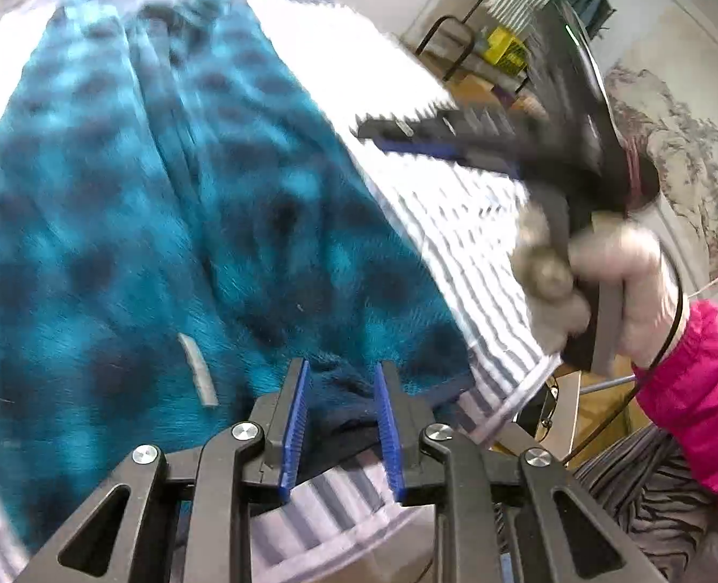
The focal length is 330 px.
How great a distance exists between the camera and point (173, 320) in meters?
0.138

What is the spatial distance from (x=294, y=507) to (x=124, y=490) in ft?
0.380

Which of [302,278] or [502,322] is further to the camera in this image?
[502,322]

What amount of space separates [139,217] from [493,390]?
0.904ft

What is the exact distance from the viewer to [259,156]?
7.83 inches

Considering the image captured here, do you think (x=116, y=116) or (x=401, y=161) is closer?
(x=116, y=116)

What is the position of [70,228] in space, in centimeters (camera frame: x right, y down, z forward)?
(-15.3, -3.4, 12.3)

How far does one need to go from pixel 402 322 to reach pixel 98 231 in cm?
18.0

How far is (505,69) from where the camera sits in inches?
79.47

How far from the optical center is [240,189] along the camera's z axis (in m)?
0.181

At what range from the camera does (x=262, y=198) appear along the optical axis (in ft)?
0.608

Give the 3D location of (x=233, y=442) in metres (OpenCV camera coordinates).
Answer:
(-0.031, 0.038, 0.072)

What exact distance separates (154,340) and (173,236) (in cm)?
5.5

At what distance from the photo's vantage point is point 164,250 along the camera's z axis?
0.145 metres

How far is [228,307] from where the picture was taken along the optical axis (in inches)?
6.15

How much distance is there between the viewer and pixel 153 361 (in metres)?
0.126
